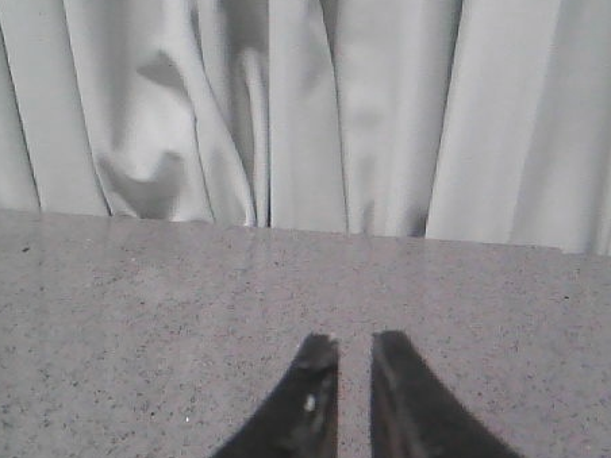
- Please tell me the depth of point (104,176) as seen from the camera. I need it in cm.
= 66.0
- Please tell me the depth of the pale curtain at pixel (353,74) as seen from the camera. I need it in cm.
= 61.3
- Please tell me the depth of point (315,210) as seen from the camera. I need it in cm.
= 65.7
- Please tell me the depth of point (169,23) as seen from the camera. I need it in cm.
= 61.9
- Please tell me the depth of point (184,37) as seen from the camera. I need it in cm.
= 62.1
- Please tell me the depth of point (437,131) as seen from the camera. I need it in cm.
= 61.6
